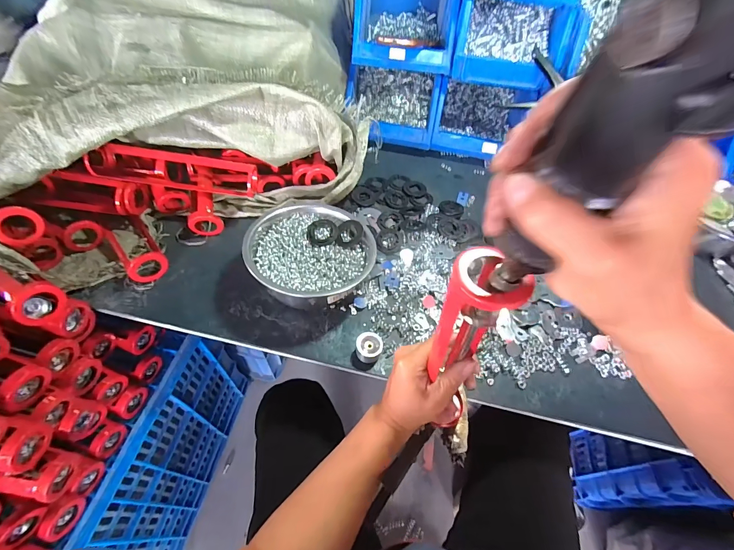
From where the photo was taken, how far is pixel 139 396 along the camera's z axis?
0.586m

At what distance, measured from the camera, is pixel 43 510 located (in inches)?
17.98

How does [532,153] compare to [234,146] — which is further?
[234,146]

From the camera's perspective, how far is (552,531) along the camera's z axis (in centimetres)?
48.1

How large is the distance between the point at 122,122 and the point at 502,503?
2.536ft

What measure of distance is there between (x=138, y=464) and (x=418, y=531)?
63.6cm

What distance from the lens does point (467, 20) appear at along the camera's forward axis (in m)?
0.615

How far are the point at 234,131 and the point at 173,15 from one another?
0.278 metres

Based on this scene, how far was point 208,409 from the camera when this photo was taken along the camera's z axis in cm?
79.3

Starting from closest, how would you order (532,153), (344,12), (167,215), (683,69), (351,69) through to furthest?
(683,69)
(532,153)
(167,215)
(351,69)
(344,12)

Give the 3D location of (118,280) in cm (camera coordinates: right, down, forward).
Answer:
(-39.0, 0.9, 53.5)

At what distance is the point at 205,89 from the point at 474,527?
0.754 metres

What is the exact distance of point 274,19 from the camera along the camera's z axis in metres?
0.640

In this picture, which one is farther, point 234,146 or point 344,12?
point 344,12

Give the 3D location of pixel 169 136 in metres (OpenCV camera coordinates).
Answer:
(-0.322, -0.226, 0.555)

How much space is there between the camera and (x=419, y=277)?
0.558 metres

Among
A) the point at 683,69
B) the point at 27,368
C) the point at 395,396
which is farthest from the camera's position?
the point at 27,368

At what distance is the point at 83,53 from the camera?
0.597 m

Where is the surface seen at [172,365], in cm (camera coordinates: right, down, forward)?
(-36.3, 16.8, 63.6)

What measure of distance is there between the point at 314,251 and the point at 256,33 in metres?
0.437

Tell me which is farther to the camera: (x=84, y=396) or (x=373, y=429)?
(x=84, y=396)

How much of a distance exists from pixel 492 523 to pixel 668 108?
0.589 meters

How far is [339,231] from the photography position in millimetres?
543
